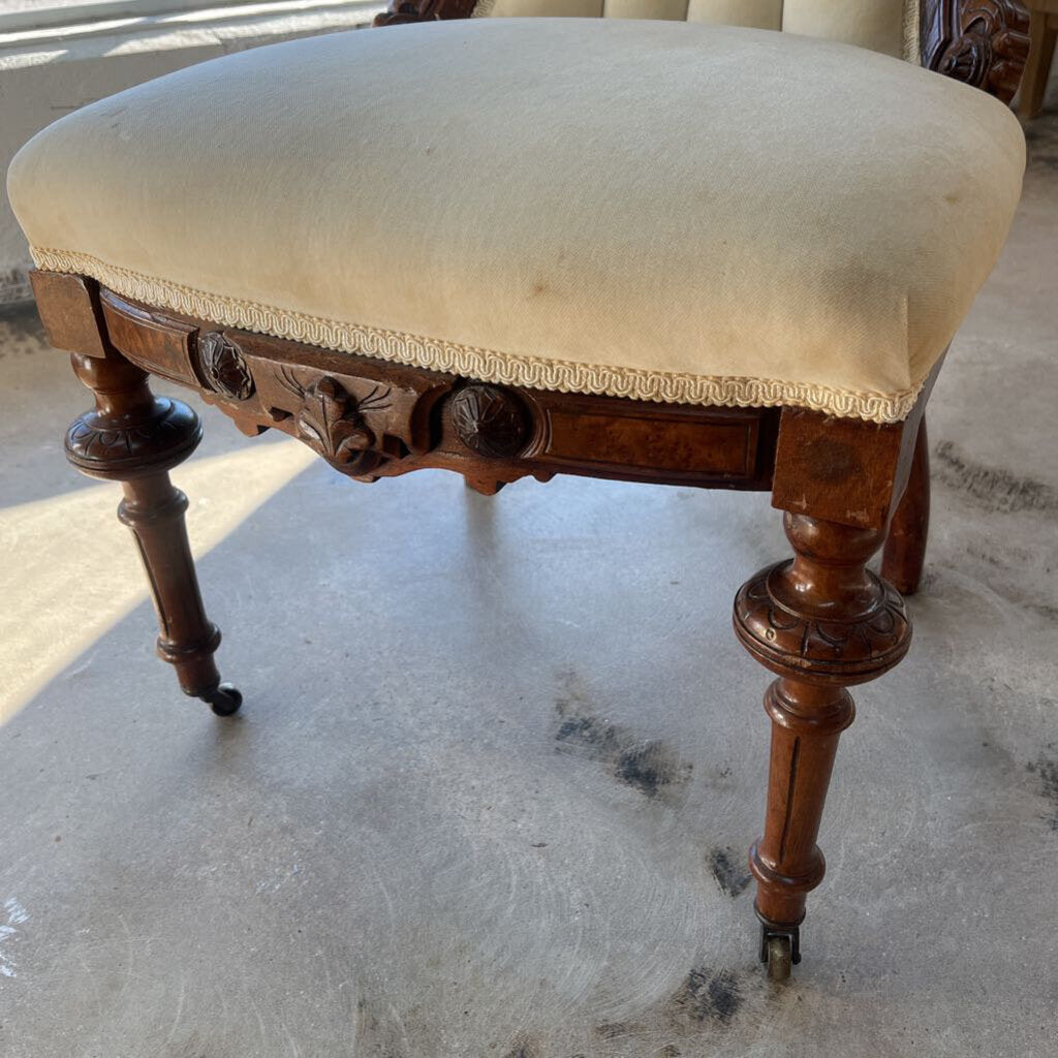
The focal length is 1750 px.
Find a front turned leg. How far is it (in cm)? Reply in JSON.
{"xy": [810, 701], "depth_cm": 94.8}
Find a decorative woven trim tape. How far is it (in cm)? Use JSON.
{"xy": [488, 361], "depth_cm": 88.8}
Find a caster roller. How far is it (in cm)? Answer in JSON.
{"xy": [780, 948], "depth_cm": 105.1}
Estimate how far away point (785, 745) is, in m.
0.98
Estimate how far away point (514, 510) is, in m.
1.57
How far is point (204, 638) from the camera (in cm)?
124.2
